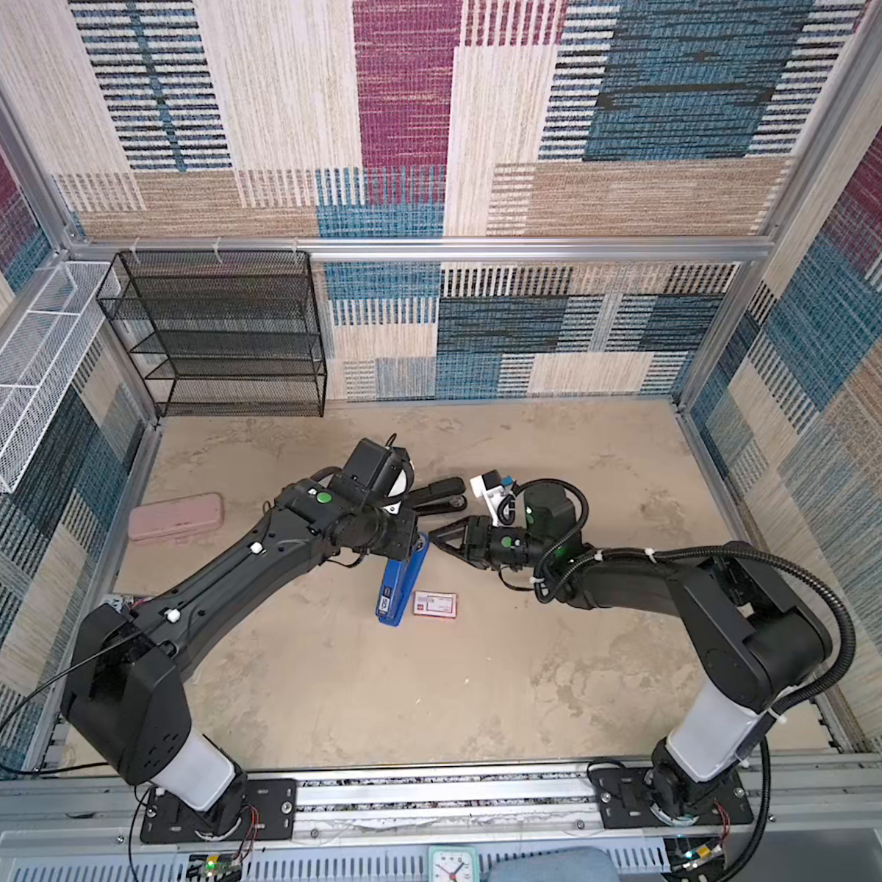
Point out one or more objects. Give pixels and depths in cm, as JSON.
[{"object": "black wire shelf rack", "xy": [212, 334], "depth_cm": 113.1}, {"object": "aluminium mounting rail", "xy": [4, 808], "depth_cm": 76.4}]
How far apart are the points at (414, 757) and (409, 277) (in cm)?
80.6
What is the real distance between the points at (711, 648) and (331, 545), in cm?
37.5
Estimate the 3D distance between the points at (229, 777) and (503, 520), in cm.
49.0
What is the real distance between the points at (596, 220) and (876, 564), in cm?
67.8
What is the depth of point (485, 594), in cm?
96.6
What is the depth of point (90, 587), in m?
1.010
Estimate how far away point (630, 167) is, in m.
0.895
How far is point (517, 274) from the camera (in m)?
1.051
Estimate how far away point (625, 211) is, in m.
0.957
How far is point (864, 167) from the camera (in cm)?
79.9
